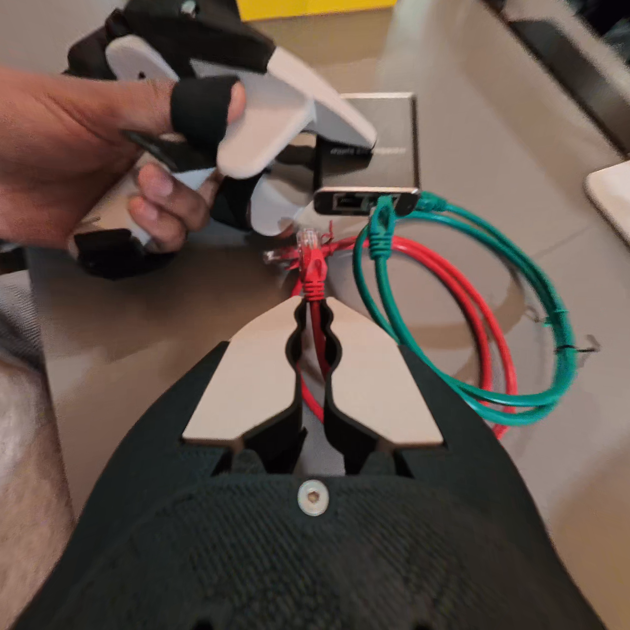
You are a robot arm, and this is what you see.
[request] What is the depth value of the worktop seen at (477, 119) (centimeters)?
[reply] 28.8 cm.
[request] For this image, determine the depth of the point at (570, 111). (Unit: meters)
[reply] Its depth is about 0.329 m.
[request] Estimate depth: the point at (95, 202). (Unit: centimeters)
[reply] Estimated at 13.6 cm.
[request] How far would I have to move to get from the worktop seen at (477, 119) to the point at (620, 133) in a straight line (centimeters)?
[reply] About 21.3 cm apart.
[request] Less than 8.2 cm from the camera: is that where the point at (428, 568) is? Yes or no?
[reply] Yes.
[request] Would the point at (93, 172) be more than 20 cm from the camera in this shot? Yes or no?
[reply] No.
